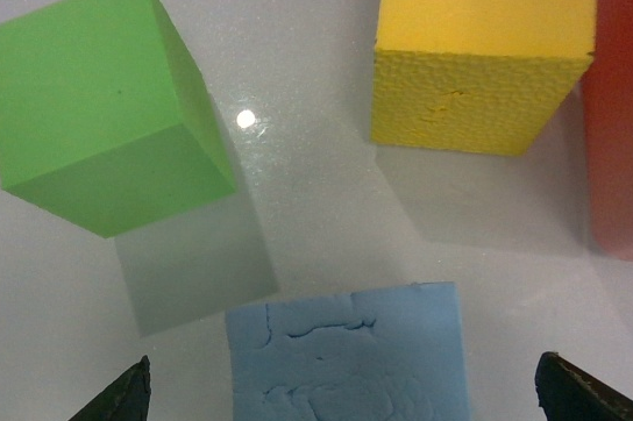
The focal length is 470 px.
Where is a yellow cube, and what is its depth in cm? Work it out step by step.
Location: (483, 62)
Edge pixels: (374, 61), (587, 69)
Span in the image = √((587 − 374)² + (69 − 61)²) = 213 px
Physical span ≈ 6.0 cm
Distance from the camera = focal length × physical span / span in the image = 470 × 6.0 / 213 = 13.2 cm
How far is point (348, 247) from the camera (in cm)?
19.5
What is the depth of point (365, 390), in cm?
11.1
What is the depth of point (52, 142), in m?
0.145
